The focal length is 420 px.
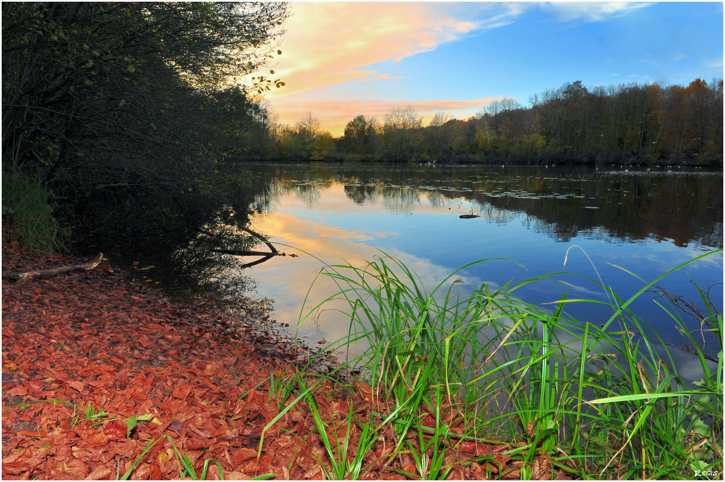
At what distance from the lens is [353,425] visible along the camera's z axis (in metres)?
3.11

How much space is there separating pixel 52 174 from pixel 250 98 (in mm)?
5780

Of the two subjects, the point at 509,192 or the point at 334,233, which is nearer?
the point at 334,233

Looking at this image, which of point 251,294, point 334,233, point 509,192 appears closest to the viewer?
point 251,294

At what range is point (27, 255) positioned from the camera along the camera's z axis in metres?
8.15

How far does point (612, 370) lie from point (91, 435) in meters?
5.36

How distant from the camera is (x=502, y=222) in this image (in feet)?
54.2

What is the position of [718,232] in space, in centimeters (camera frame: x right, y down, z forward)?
(1185, -28, 1400)

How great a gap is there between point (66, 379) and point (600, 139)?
77611 mm

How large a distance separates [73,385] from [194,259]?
7.24 m

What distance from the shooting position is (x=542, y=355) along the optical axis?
2.43 metres

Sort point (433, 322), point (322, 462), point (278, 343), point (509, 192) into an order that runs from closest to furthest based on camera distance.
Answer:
1. point (322, 462)
2. point (433, 322)
3. point (278, 343)
4. point (509, 192)

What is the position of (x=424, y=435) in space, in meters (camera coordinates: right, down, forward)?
(0.44, 1.38, 2.98)

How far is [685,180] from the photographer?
3559 cm

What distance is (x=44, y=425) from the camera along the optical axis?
2912mm

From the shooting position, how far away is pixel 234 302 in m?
7.52

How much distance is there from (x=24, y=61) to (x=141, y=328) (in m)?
5.38

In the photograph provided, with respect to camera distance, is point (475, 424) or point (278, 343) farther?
point (278, 343)

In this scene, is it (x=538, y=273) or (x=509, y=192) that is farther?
(x=509, y=192)

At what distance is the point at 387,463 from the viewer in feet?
8.75

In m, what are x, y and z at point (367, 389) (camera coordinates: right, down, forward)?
(0.05, 1.28, 3.62)

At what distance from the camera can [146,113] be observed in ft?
28.4

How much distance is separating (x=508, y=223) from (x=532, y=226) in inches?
35.6
